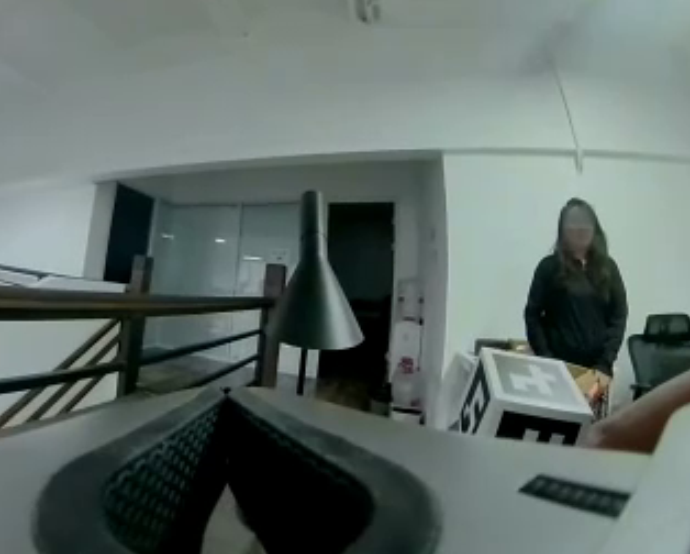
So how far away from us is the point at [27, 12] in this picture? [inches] 64.3 in
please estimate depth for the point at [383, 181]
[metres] 4.516 m
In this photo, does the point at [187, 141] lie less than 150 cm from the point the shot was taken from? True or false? false
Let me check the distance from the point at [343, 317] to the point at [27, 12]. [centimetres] 423.8 cm
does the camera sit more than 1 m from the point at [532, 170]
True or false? true
